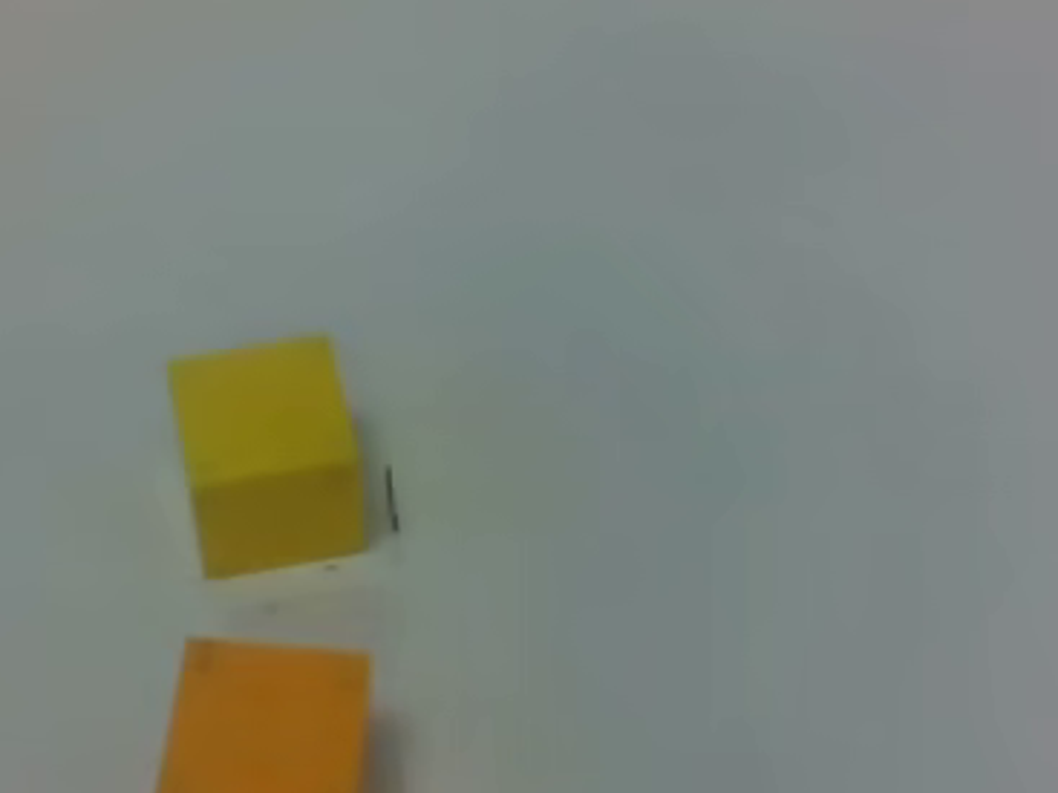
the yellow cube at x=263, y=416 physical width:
4 centimeters
